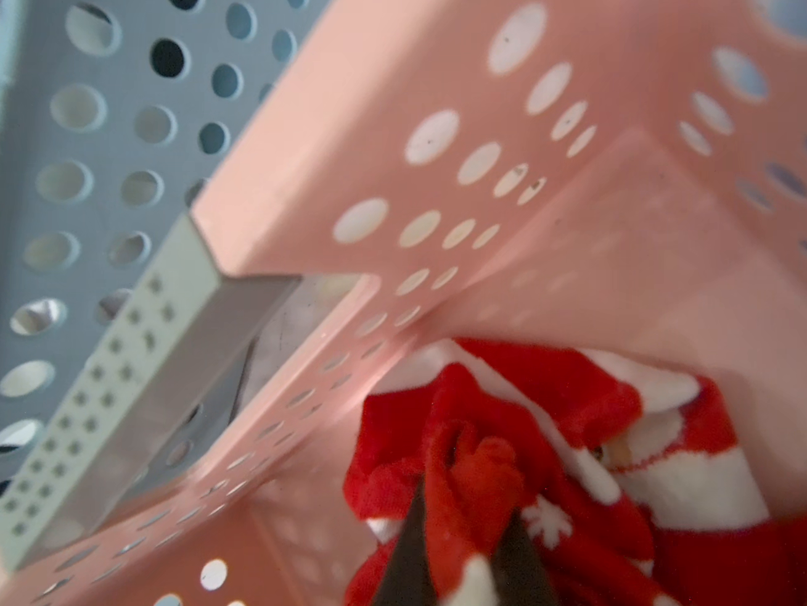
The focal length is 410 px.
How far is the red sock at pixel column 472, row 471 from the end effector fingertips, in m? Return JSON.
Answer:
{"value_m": 0.021}
